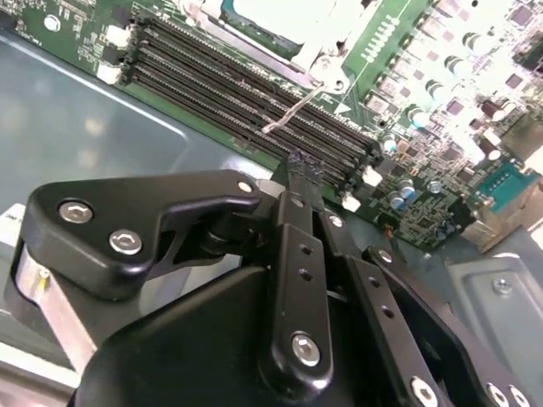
pixel [462, 236] camera depth (centimeters) ... 20
pixel [58, 176]-pixel [445, 182] closer to camera ... pixel [58, 176]
range pixel [220, 303] to pixel [445, 182] (centimeters) ... 18
sensor-to-pixel [220, 303] distance (centimeters) ... 7
pixel [536, 274] range from camera (centimeters) ... 16
pixel [173, 81] z-depth (centimeters) ... 19
straight-line distance pixel [536, 274] to pixel [173, 81] (centimeters) ... 20
camera range to pixel [355, 247] (centimeters) ... 11
